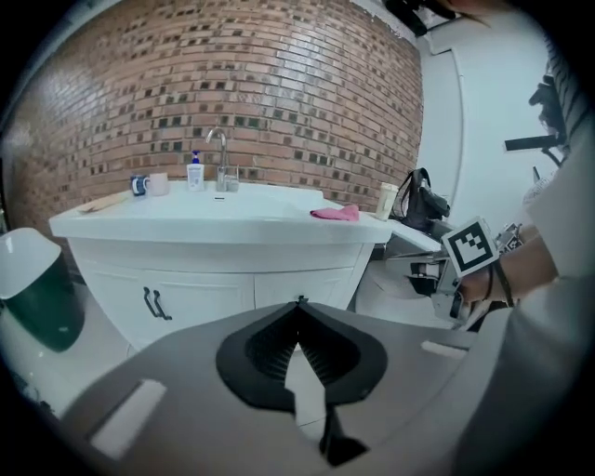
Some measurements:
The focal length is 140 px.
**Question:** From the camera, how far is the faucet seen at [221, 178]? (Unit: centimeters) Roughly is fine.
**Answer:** 55

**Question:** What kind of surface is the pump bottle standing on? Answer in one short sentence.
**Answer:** It is standing on a white sink countertop.

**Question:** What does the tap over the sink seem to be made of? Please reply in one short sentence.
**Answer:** It seems to be made of shiny metal.

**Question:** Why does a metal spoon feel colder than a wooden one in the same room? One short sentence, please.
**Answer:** Metal conducts heat away from your hand faster than wood does.

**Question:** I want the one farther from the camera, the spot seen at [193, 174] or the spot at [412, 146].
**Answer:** spot at [412, 146]

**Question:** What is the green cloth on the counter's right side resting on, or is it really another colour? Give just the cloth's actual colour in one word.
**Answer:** Pink

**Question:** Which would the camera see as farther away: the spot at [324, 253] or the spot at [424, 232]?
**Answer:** spot at [424, 232]

